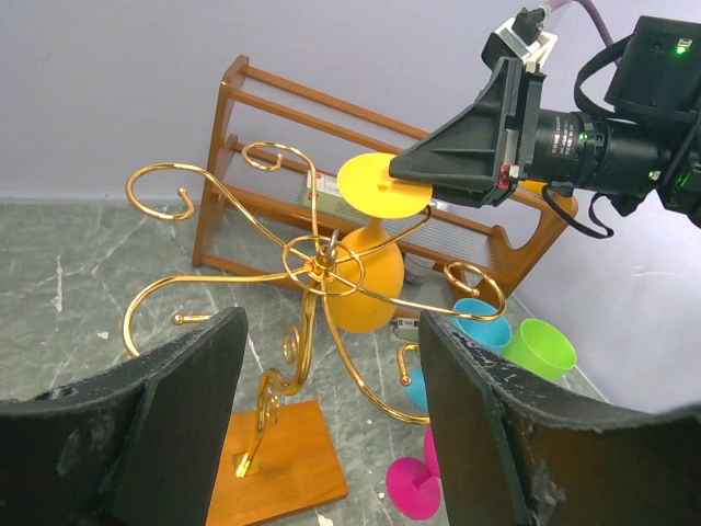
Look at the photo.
Report the depth value at point (506,427). I need it in cm. Number only. -> 6.7
How far is it from point (399,32) over to point (506,427), in cm? Number only. -> 81.0
Judging by depth only, is point (524,412) nearer to the viewer than point (645,210)? (Y/N) -> Y
how far away is point (210,350) from the camera in this shot
I need it in cm. Number only. -> 11.3
Point (399,32) — depth, in cm? Number only. -> 74.7
Camera-to-point (392,385) range, in cm? Number only. -> 64.1
Estimate the camera's range to point (37,199). I need it in cm. Number only. -> 66.2
Please give distance of point (645,210) from point (210,350). I need it in cm. Number only. -> 86.9
